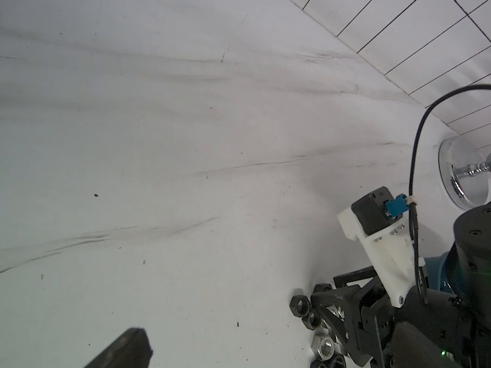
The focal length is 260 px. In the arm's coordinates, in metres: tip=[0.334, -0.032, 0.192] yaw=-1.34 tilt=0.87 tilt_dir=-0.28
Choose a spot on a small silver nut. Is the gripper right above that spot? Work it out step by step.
Small silver nut: pixel (323, 343)
Where the gripper would land: (165, 292)
Gap right in the image ≈ 0.185 m
Gap up in the image ≈ -0.061 m
Image right, in the arm's axes = (cos(yaw), sin(yaw)) = (cos(-1.34), sin(-1.34)) = (0.229, -0.973)
Image up, in the arm's axes = (-sin(yaw), cos(yaw)) = (0.973, 0.229)
Move = gap right · image right + gap up · image up = 0.185 · (0.229, -0.973) + (-0.061) · (0.973, 0.229) = (-0.017, -0.194) m
Goal = tip + move = (0.334, -0.032) + (-0.017, -0.194) = (0.317, -0.226) m
Distance to move = √((-0.017)² + (-0.194)²) = 0.195 m
Lined up (within 0.02 m)? 0.195 ≥ 0.02, so no
